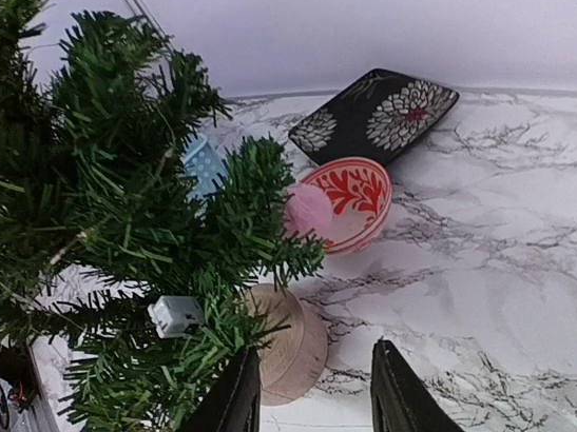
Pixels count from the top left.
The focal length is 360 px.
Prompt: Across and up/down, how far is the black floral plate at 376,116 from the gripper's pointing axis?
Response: 9.2 centimetres to the right, then 5.7 centimetres down.

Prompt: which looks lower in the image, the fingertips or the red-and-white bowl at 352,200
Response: The fingertips.

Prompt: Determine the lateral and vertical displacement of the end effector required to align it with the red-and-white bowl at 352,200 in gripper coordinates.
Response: 4.5 centimetres to the right, then 11.0 centimetres down.

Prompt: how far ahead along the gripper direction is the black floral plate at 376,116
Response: 43.2 centimetres.

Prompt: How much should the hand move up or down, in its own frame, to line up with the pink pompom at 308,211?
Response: 5.9 centimetres down.

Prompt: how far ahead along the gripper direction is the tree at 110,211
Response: 4.6 centimetres.

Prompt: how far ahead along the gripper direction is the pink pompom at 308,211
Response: 17.9 centimetres.

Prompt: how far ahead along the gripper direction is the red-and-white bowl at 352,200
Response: 28.4 centimetres.

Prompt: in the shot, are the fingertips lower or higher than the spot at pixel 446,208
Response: Lower.

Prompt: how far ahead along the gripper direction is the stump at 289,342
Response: 12.4 centimetres.

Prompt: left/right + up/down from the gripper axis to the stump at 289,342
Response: 1.8 centimetres to the left, then 15.0 centimetres down.

